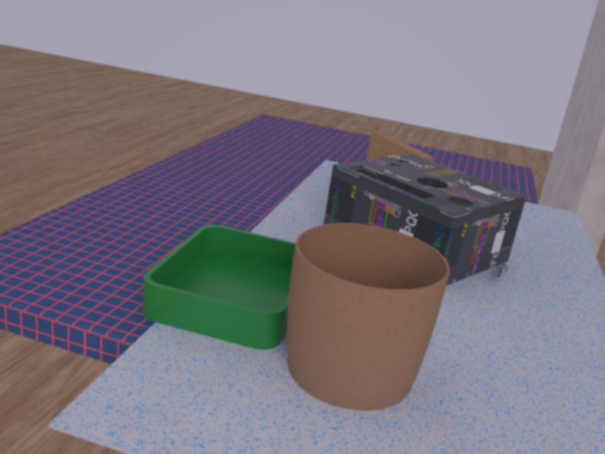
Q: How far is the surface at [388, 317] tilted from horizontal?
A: 89 degrees.
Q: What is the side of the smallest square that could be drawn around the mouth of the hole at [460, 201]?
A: 26 millimeters.
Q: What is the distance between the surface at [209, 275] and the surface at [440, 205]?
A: 230 millimeters.
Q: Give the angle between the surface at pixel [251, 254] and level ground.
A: 89 degrees.
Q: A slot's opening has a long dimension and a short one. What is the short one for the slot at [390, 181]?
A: 21 millimeters.
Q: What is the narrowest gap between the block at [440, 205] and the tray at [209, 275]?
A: 97 millimeters.
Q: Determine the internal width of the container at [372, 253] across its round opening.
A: 103 millimeters.
